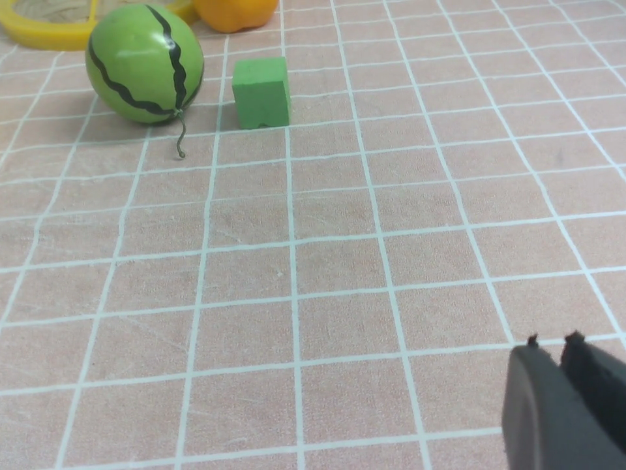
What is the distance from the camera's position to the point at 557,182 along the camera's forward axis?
1.123 feet

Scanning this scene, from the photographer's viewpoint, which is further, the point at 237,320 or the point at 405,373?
the point at 237,320

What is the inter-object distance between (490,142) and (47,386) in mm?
286

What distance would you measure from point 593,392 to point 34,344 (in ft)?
0.852

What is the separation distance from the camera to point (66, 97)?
1.510ft

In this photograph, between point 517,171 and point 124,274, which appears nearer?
point 124,274

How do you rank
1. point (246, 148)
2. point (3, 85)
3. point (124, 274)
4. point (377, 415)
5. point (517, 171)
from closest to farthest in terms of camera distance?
point (377, 415) < point (124, 274) < point (517, 171) < point (246, 148) < point (3, 85)

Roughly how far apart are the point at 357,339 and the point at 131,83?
227mm

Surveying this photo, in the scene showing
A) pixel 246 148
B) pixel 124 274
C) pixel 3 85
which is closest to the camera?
pixel 124 274

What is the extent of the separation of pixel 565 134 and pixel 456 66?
0.114 meters

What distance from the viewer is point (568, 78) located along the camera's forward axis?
1.403ft

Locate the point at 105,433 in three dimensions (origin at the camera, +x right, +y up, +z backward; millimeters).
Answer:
(-85, -82, -244)

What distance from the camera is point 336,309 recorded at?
28.3cm

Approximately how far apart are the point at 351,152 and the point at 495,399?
191mm

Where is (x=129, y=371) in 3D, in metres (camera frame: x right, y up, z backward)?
(-0.082, -0.061, -0.266)

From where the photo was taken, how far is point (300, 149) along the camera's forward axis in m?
0.387

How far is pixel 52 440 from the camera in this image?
0.798ft

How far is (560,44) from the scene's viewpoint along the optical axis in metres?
0.468

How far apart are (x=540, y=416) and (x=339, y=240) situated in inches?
9.27

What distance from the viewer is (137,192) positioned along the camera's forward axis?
0.365 m

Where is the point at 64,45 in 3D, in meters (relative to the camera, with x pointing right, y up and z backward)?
(-0.215, 0.164, -0.520)

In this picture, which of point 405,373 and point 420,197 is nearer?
point 405,373

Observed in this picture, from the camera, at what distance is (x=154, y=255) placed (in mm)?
322
